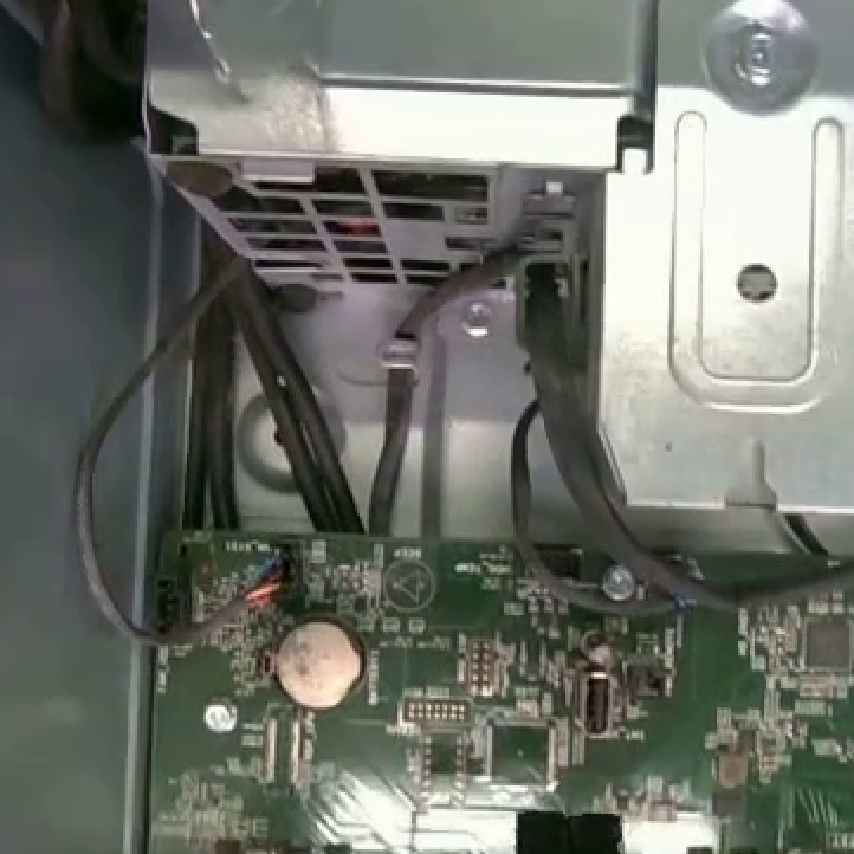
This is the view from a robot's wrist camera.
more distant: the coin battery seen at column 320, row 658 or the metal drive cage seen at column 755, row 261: the coin battery
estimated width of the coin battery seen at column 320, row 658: 0.9 in
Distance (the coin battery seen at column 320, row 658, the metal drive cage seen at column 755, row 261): 5.2 in
